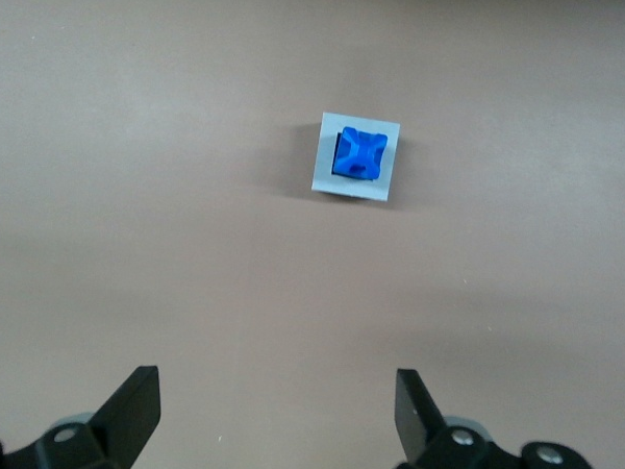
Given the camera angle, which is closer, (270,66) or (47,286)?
(270,66)

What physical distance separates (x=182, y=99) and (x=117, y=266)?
25.1cm

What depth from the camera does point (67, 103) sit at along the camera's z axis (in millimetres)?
537

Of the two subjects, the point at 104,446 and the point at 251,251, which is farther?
the point at 251,251

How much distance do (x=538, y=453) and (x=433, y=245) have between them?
0.48 m

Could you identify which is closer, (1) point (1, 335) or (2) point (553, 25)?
(2) point (553, 25)

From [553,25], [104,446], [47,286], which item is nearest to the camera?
[104,446]

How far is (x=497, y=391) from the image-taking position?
1.916 ft

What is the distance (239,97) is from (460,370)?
49.5 centimetres

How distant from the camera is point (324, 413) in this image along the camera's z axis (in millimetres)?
590

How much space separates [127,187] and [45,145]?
126 millimetres

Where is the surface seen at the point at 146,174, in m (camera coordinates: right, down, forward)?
(-0.229, -0.083, 0.549)

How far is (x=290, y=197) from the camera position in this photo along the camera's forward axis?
553 mm

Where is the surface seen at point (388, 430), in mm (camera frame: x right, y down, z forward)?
(111, 290, 592)

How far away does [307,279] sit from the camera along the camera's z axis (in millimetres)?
567

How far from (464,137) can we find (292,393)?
43.6 centimetres

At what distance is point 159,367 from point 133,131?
337 mm

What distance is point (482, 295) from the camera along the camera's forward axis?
0.57 m

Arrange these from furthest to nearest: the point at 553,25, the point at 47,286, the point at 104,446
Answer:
the point at 47,286 > the point at 553,25 > the point at 104,446

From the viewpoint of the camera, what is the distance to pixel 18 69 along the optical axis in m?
0.53

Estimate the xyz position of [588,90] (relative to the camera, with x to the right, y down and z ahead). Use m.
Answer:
(0.370, -0.194, 0.533)

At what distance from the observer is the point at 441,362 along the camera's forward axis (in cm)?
58.0

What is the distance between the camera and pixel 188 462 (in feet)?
1.97
